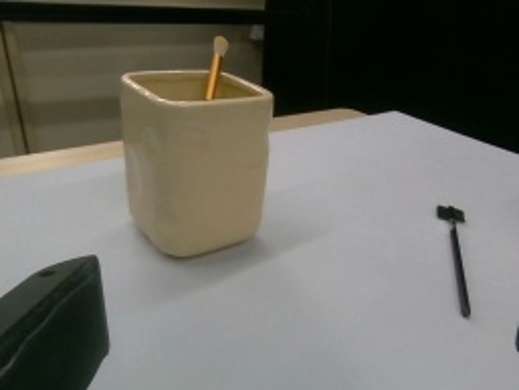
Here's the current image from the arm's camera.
**Question:** How long is the cream square cup in actual size in inches? Format: JSON
**Answer:** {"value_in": 5.4}

**Question:** What would you say the width of the cream square cup is in inches? Format: JSON
**Answer:** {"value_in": 3.8}

**Question:** the depth at the wooden stick in inches? Format: JSON
**Answer:** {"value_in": 12.6}

**Question:** Which is the far one, the cream square cup or the thin black brush? Format: JSON
**Answer:** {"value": "thin black brush"}

